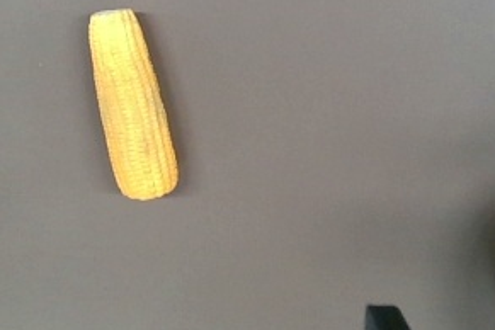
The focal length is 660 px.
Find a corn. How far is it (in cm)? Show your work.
Pixel: (133, 104)
Endpoints: (110, 11), (152, 198)
Size in pixels = √((152 - 110)² + (198 - 11)²) = 192 px
Actual size ≈ 15.2 cm
Distance = focal length × actual size / size in pixels = 660 × 15.2 / 192 = 52.2 cm
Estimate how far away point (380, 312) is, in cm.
14.2
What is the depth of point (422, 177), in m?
0.556
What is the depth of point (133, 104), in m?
0.510
